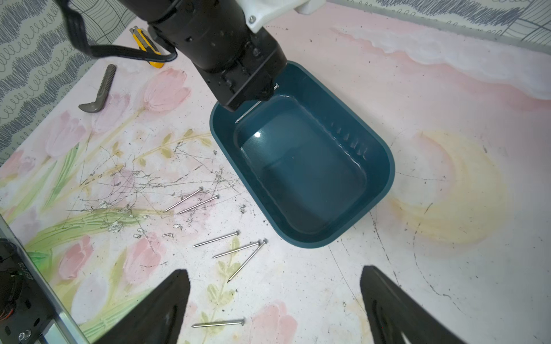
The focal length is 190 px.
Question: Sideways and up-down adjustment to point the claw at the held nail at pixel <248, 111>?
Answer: Left: 1.8 inches / up: 0.7 inches.

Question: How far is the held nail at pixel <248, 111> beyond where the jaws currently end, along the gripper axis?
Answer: 11.5 inches.

